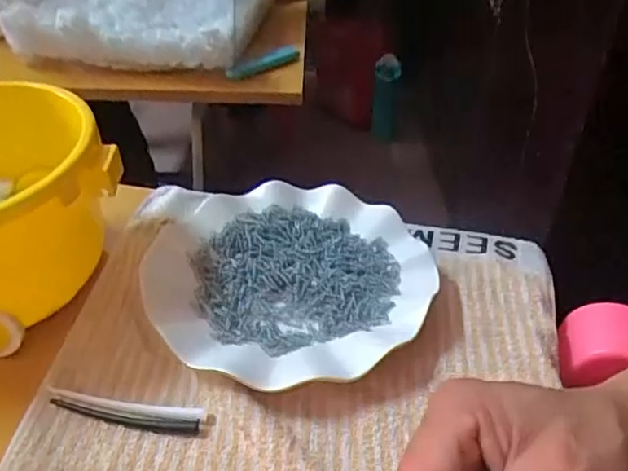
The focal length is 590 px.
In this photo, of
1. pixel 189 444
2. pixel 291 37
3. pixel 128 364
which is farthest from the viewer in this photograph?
pixel 291 37

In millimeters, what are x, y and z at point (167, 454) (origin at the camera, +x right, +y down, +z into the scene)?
(-76, 114, 309)

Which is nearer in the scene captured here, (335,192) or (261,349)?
(261,349)

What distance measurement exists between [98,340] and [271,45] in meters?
0.629

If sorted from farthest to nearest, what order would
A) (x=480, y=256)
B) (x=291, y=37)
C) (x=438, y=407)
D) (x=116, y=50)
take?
(x=291, y=37) → (x=116, y=50) → (x=480, y=256) → (x=438, y=407)

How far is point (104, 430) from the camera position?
32.1 cm

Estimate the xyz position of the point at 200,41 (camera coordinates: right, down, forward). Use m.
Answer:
(-0.118, -0.202, 0.620)

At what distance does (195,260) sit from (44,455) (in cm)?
14.7

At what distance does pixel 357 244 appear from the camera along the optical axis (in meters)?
0.416

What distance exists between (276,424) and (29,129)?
267 millimetres

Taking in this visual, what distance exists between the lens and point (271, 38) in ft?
2.858

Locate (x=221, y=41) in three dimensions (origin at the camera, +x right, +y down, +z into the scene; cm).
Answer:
(-9.6, -20.3, 62.0)

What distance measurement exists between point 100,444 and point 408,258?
22.0 cm

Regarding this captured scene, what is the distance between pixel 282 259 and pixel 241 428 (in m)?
0.129

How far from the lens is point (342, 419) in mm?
323

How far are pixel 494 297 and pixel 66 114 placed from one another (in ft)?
1.032

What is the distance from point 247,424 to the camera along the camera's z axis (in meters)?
0.314

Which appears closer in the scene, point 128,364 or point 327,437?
point 327,437

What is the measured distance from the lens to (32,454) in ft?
1.004

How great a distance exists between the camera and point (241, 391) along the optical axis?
32.3cm

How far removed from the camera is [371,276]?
394 millimetres

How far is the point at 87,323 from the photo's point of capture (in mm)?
373

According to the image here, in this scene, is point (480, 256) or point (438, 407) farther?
point (480, 256)
